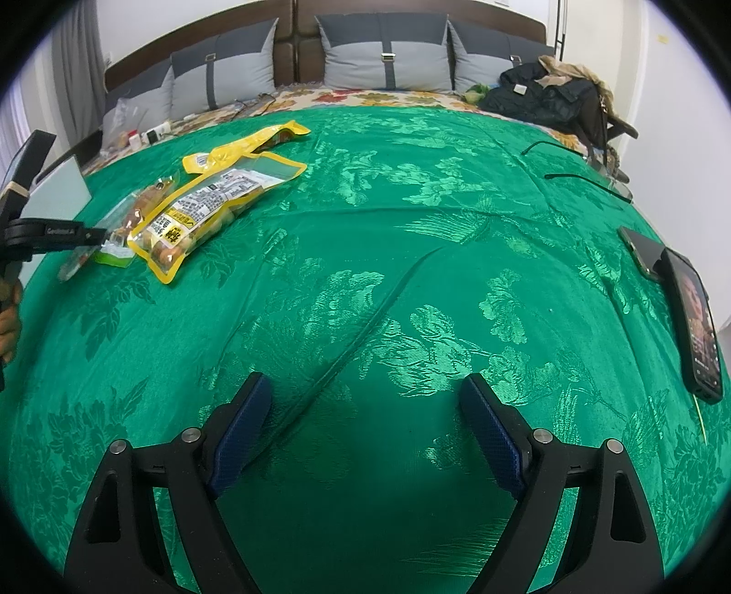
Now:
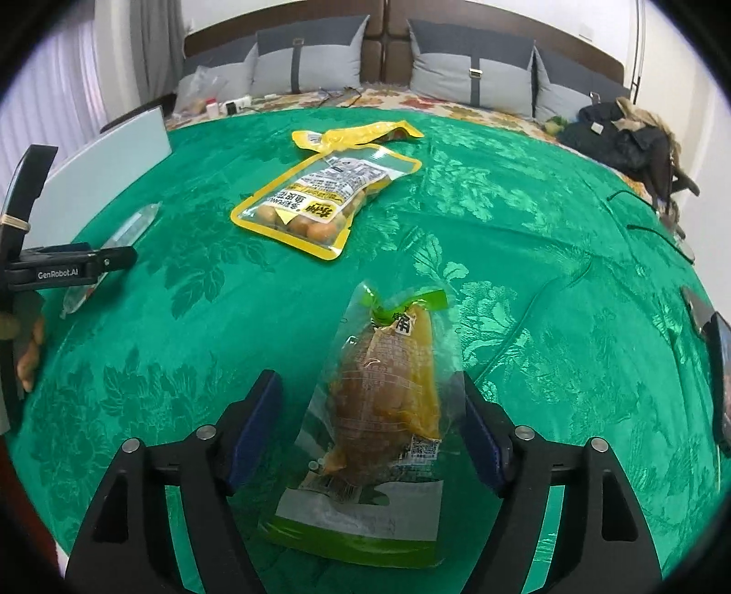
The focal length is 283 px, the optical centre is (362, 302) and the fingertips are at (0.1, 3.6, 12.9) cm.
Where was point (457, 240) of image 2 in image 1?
[320, 233]
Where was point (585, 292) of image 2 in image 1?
[476, 257]
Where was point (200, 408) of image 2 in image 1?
[108, 435]
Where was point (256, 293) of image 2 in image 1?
[143, 326]
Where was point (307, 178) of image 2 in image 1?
[182, 201]
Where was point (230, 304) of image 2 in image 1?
[124, 340]
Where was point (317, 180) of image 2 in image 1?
[187, 202]
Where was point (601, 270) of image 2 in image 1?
[501, 229]
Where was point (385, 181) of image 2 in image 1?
[257, 191]
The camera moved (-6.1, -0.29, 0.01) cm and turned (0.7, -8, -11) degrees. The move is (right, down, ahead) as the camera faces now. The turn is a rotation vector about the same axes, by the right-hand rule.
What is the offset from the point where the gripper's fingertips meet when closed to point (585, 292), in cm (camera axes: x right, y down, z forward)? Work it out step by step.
Same point in image 1: (476, 257)
Lens distortion: too large to triangulate
Depth by eye ≈ 16.0 cm
Right of the camera ≈ 16.4 cm
Down from the camera ≈ -0.7 cm
Offset = (right, down, depth) − fingertips = (16.4, -0.7, 16.0) − (0.1, 3.6, 12.9) = (16.3, -4.3, 3.1) cm
Would the fingertips close on that exact spot? no
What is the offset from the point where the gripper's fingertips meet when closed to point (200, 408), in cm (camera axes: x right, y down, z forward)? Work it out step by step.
Same point in image 1: (108, 435)
Lens distortion: too large to triangulate
Depth by eye ≈ 11.5 cm
Right of the camera ≈ -7.9 cm
Down from the camera ≈ 5.2 cm
Offset = (right, down, depth) − fingertips = (-7.9, 5.2, 11.5) − (0.1, 3.6, 12.9) = (-8.0, 1.6, -1.4) cm
Would the fingertips close on that exact spot? no
